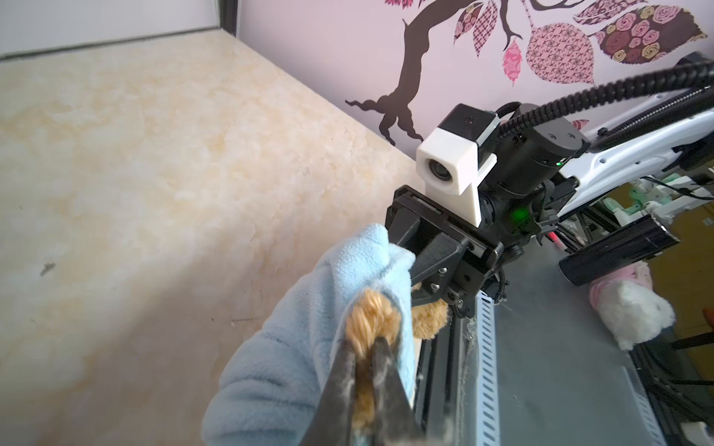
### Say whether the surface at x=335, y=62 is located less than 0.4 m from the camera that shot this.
no

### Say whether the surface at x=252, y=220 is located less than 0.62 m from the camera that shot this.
yes

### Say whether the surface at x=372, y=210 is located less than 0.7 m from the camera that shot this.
yes

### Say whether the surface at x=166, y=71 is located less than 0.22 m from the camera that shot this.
no

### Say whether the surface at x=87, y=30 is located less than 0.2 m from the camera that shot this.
no

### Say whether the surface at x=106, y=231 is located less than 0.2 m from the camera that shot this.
no

